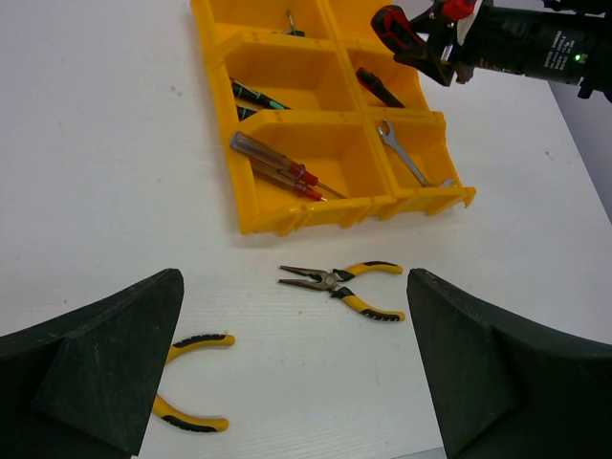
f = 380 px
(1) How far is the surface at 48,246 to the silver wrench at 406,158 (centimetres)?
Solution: Roughly 42.6 cm in a straight line.
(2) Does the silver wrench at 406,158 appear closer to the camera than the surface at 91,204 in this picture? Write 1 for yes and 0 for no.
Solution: 0
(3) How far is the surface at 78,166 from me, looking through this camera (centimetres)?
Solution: It's roughly 40.0 cm from the lens.
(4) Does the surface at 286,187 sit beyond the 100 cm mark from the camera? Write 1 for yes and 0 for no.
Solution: 0
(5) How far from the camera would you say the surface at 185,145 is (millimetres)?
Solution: Approximately 454 mm.
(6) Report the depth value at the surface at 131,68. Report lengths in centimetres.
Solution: 46.8 cm.
